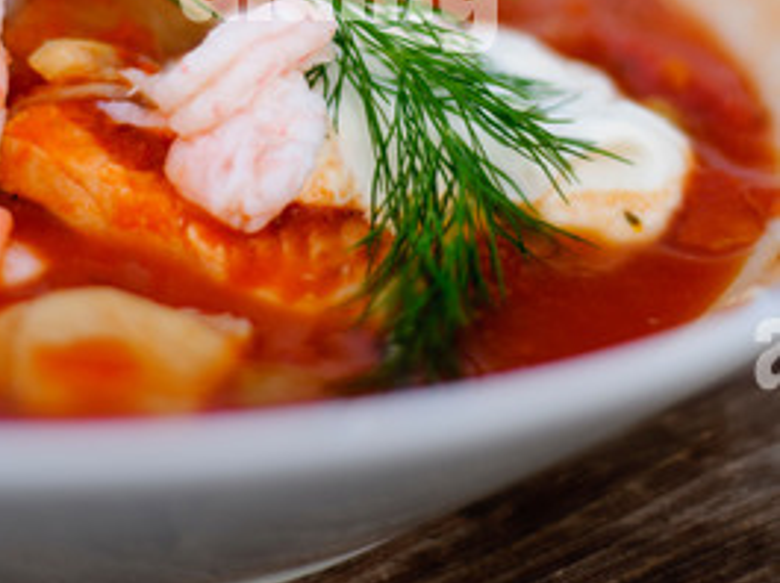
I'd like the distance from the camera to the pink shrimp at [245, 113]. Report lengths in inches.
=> 11.5
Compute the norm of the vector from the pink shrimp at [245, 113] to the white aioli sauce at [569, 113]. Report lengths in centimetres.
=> 5.0
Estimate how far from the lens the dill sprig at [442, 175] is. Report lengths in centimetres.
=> 29.4
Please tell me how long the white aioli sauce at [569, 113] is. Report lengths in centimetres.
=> 4.8
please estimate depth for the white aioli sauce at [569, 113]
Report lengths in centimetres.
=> 31.7
